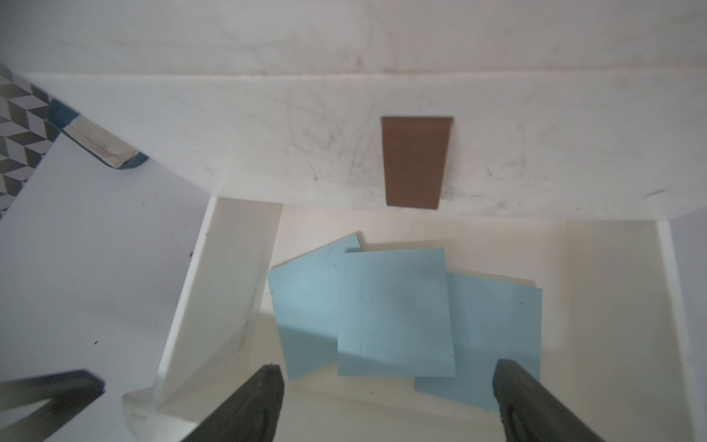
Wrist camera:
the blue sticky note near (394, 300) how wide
approx. 3.0 in

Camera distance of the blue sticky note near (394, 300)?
approx. 6.8 in

